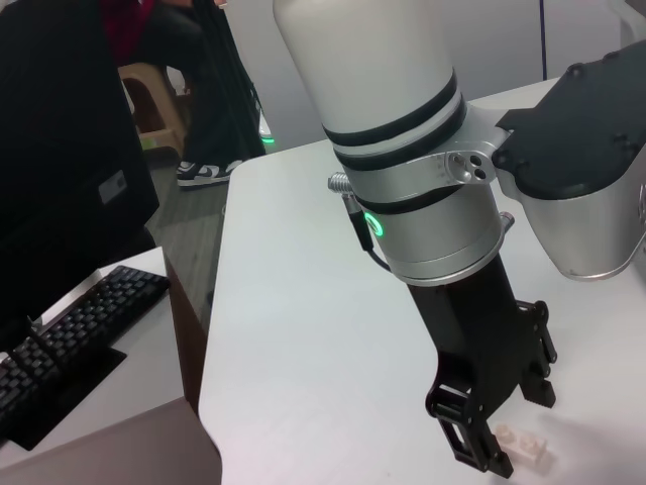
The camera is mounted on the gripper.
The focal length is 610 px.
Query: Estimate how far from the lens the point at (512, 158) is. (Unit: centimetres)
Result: 21 centimetres
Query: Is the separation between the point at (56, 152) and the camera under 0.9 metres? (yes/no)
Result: yes
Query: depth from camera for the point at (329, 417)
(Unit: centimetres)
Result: 42 centimetres
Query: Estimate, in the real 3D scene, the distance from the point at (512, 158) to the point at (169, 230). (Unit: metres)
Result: 1.97 metres
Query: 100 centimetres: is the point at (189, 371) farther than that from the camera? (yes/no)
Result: no
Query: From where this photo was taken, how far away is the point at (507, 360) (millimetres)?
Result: 310 millimetres
